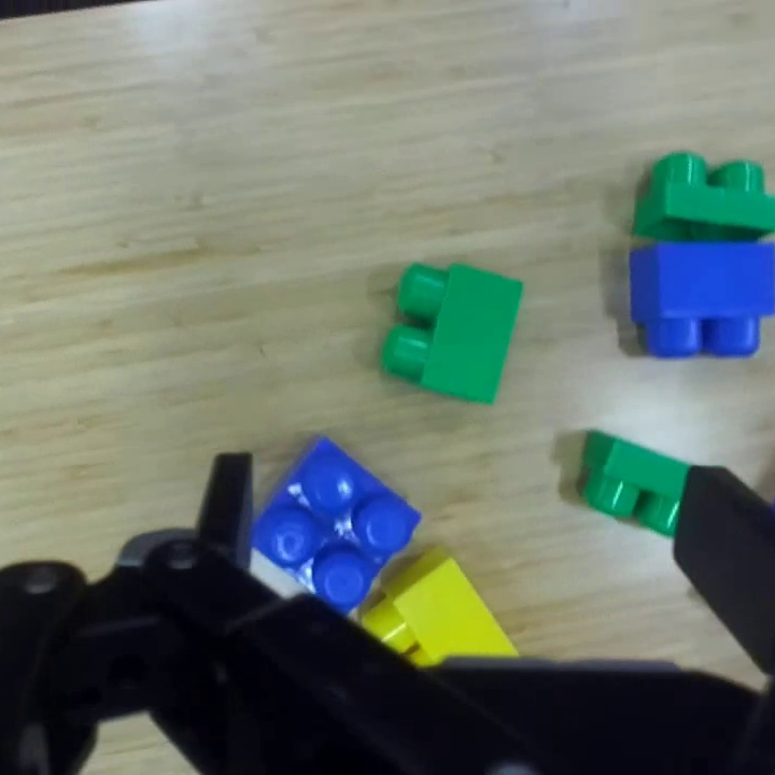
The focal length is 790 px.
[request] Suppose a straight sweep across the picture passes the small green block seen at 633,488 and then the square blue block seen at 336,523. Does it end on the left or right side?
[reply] Left.
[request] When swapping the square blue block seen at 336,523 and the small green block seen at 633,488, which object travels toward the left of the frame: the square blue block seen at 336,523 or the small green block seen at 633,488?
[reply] The small green block.
